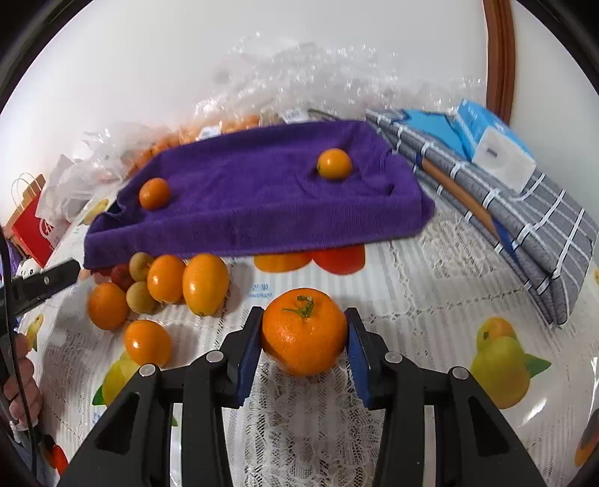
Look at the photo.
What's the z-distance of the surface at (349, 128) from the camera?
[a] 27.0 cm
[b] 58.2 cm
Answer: a
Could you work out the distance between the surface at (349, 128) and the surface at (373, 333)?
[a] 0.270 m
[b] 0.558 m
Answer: a
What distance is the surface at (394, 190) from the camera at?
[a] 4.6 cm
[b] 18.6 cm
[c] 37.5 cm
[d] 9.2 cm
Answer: b
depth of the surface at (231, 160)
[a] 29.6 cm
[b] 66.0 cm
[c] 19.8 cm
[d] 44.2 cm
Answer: a
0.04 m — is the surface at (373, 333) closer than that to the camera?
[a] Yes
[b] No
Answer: b
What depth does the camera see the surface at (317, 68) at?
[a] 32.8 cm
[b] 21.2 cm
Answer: a
